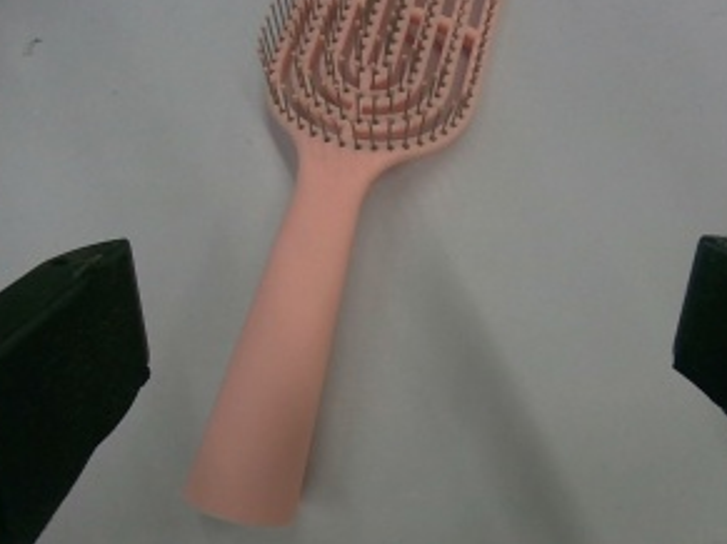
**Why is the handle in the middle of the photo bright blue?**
It isn't blue; the handle is a pinkish peach colour.

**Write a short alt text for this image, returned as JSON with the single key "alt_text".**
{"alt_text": "A pink hairbrush lying on a plain pale grey surface between two dark gripper fingers"}

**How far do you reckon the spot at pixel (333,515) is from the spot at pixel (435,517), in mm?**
30 mm

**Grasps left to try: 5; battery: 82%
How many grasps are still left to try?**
There are 5 grasps left to try.

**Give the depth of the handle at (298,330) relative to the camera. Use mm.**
148 mm

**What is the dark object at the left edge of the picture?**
a gripper finger

